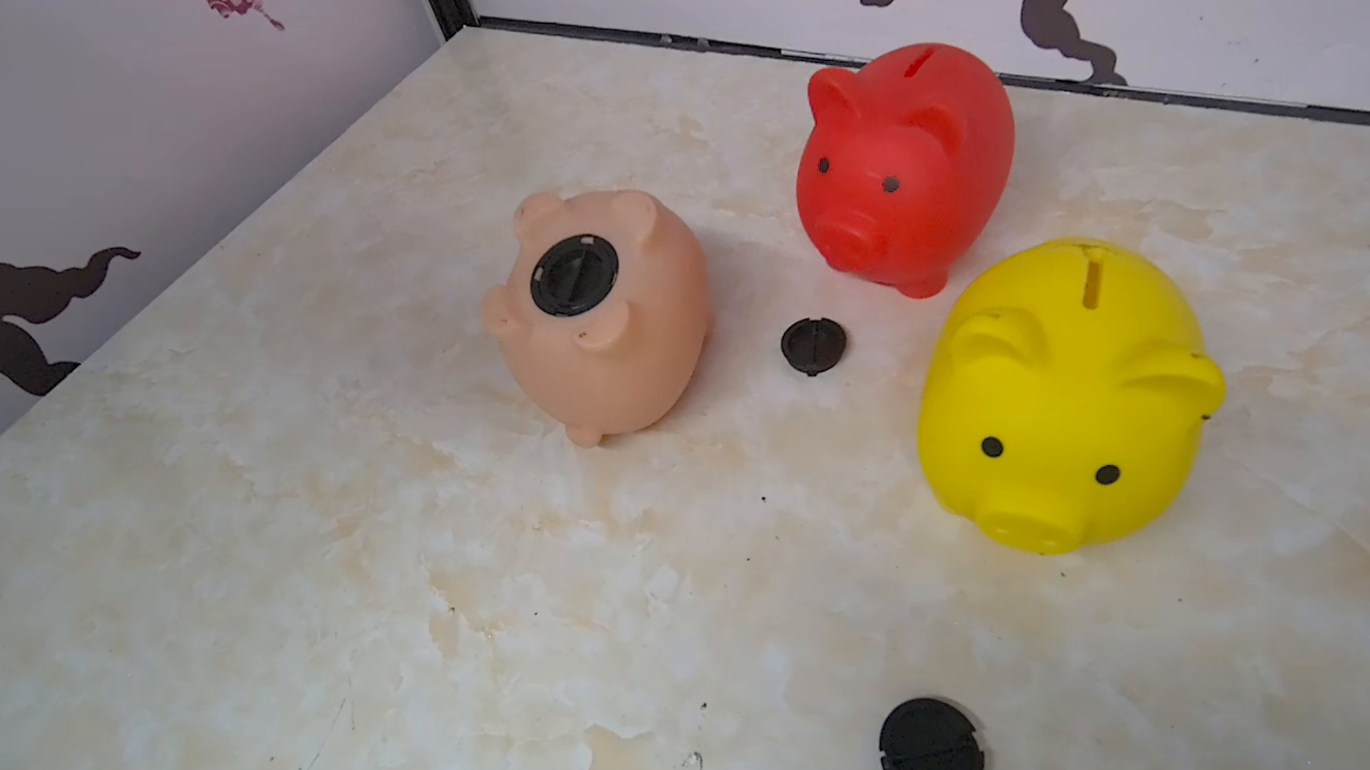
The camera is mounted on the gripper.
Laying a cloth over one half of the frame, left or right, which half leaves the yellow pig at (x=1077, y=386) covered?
right
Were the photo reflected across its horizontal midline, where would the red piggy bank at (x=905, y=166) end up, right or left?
right
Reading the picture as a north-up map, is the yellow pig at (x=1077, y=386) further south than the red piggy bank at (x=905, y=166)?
yes
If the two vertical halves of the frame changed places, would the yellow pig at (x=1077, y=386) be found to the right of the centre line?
no
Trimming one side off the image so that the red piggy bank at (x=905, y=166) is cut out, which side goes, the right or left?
right
